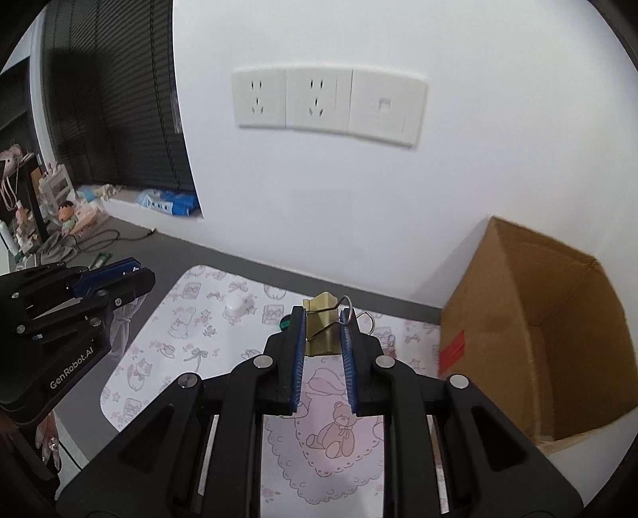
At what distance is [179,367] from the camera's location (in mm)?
320

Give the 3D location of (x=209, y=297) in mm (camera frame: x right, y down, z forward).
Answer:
(-212, 87, 431)

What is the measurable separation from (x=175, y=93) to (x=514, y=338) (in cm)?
56.8

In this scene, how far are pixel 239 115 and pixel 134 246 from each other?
0.488 meters

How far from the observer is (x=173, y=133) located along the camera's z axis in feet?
1.314

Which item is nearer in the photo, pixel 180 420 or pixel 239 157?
pixel 180 420

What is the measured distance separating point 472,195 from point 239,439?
13.33 inches

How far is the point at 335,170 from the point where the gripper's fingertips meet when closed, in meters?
0.242

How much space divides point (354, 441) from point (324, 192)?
14.02 inches

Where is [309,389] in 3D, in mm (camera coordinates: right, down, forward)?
(-16, 199, 316)

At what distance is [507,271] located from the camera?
0.202 meters

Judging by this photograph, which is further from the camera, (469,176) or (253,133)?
(253,133)

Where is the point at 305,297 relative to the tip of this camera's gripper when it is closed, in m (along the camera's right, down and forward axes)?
(-0.029, 0.046, 0.314)

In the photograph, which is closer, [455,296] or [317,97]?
[317,97]

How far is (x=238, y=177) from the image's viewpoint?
378mm

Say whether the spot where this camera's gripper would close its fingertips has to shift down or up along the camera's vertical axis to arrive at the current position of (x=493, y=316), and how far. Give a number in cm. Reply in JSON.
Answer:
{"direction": "down", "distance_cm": 3.4}

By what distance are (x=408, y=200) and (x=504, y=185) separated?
0.139 m

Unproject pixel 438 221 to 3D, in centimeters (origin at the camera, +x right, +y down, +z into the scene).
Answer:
(16.6, -4.3, 31.7)

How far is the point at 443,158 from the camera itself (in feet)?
0.850

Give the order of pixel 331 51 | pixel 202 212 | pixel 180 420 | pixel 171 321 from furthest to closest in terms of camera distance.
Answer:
pixel 202 212, pixel 171 321, pixel 331 51, pixel 180 420

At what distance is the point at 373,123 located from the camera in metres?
0.258

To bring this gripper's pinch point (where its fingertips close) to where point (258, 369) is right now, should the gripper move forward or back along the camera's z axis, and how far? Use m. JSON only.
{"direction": "back", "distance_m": 0.058}

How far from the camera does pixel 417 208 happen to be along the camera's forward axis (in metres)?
0.317

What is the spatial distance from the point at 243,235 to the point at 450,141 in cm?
39.2

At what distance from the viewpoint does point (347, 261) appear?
42.6cm

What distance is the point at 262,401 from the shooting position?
62 millimetres

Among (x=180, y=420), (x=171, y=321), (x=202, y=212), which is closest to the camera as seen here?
(x=180, y=420)
